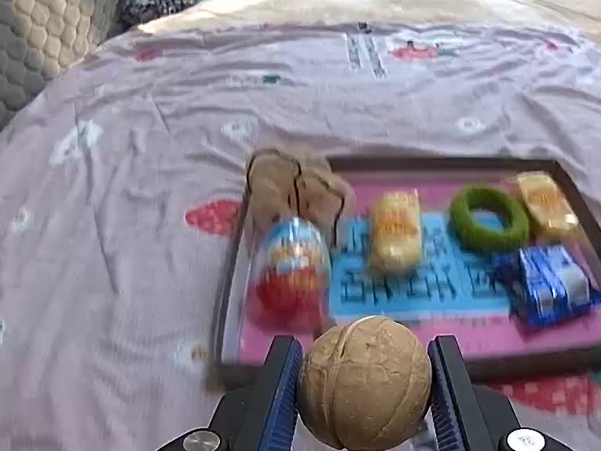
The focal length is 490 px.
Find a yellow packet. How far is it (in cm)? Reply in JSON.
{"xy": [397, 232], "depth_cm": 38.1}
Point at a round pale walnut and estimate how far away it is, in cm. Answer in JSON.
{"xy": [365, 383], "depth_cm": 10.1}
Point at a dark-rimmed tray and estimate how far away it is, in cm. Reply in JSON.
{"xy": [598, 243], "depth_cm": 38.6}
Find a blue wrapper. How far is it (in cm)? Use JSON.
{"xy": [554, 287], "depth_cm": 34.1}
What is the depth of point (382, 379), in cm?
10.2
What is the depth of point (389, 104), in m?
0.594
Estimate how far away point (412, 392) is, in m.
0.104
